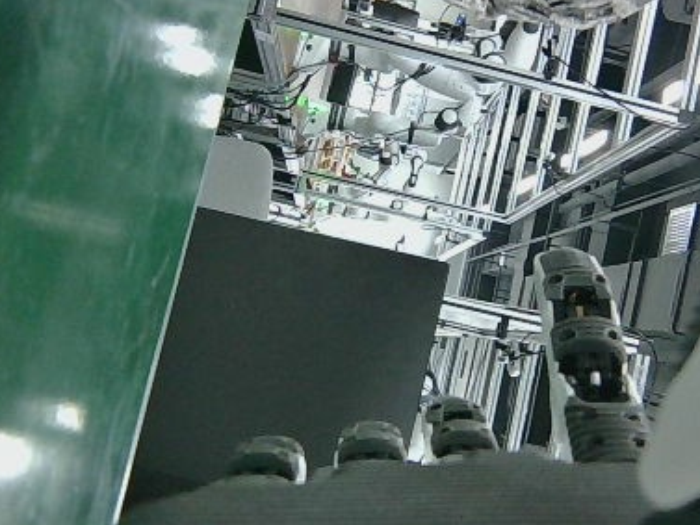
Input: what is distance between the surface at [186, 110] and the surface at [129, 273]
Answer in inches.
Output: 2.0 inches
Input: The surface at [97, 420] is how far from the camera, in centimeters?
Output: 23.5 centimeters
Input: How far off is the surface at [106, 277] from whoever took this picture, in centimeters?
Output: 21.0 centimeters
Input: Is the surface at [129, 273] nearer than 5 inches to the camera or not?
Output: No
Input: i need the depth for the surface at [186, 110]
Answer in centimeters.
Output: 24.6 centimeters
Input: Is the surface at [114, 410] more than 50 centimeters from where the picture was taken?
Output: No
